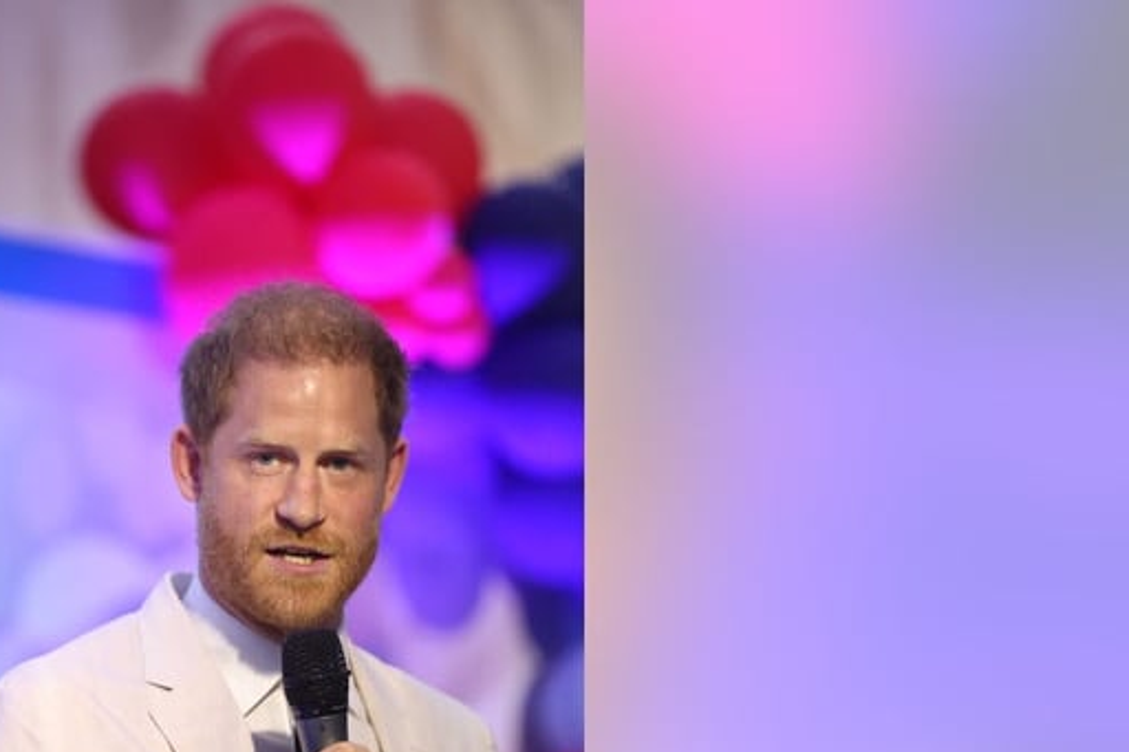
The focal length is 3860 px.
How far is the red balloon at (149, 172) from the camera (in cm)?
602.0
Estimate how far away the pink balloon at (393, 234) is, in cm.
611.3
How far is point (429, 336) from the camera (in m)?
6.082
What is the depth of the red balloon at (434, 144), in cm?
611.3
